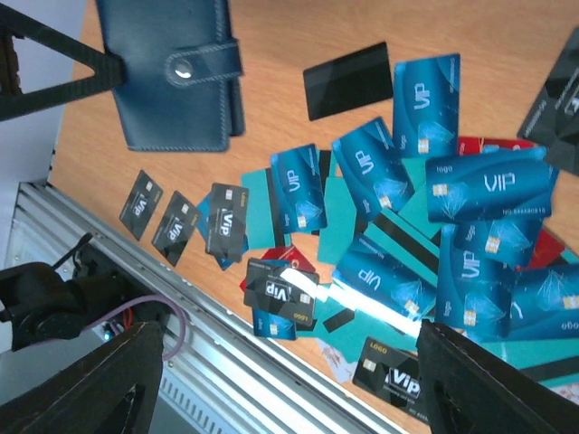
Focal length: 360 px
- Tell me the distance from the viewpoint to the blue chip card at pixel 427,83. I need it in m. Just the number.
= 0.302
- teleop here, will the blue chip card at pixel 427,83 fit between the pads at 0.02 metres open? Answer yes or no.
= No
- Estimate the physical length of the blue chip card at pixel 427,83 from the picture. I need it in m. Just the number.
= 0.084
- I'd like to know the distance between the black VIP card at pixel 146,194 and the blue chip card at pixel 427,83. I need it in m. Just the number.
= 0.366
